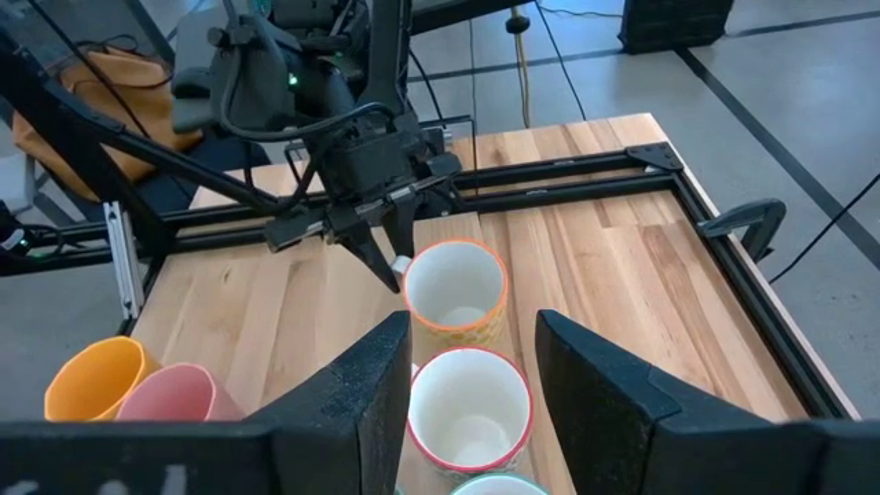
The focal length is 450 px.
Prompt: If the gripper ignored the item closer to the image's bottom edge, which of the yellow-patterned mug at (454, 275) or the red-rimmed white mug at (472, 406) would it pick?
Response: The yellow-patterned mug

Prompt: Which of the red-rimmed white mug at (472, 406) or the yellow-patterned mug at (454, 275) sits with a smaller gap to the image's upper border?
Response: The yellow-patterned mug

